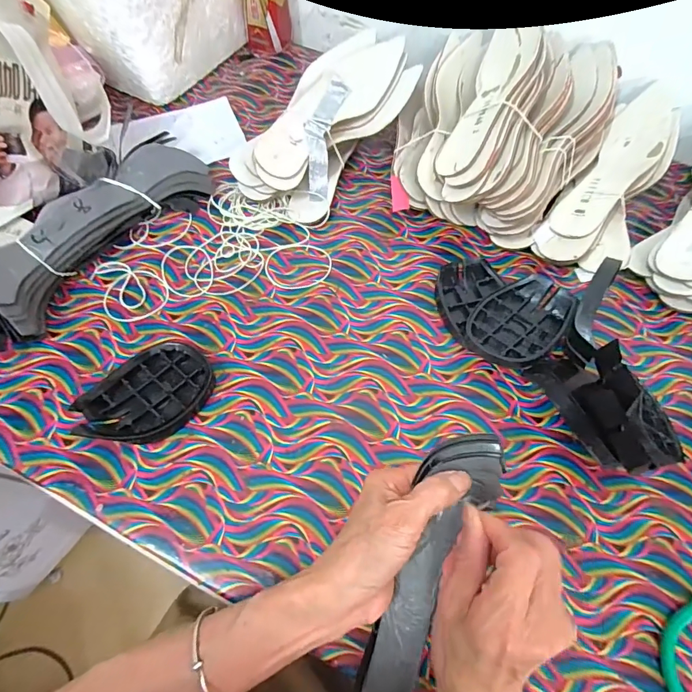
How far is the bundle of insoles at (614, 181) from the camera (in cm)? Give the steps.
Edges: (668, 88), (554, 262)
Real size ≈ 25.8 cm
Apparent size = √((668 − 554)² + (262 − 88)²) = 208 px
Focal length ≈ 410 px
Distance = focal length × real size ÷ apparent size = 410 × 25.8 ÷ 208 = 50.9 cm
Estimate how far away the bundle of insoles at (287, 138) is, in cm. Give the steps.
Edges: (403, 37), (263, 201)
Real size ≈ 28.6 cm
Apparent size = √((403 − 263)² + (201 − 37)²) = 216 px
Distance = focal length × real size ÷ apparent size = 410 × 28.6 ÷ 216 = 54.3 cm
